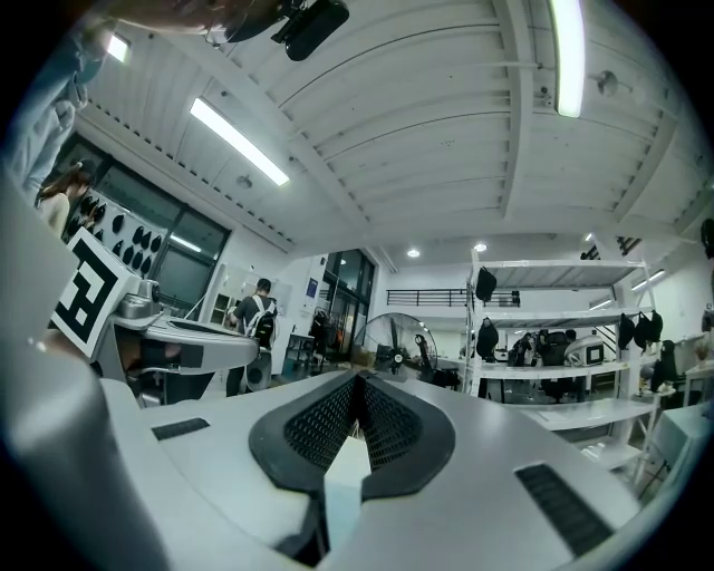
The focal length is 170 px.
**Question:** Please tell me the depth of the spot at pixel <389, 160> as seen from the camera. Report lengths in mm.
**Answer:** Maybe 1474 mm.

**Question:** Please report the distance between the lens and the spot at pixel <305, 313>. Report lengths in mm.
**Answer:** Roughly 3816 mm.

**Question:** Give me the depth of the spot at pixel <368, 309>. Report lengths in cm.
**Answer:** 705.1 cm, roughly.

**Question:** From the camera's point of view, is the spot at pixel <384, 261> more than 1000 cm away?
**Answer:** no

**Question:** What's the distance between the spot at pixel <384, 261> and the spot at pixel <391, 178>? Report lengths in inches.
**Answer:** approx 236.4 in

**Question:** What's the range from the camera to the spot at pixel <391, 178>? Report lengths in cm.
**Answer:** That's 170.5 cm.

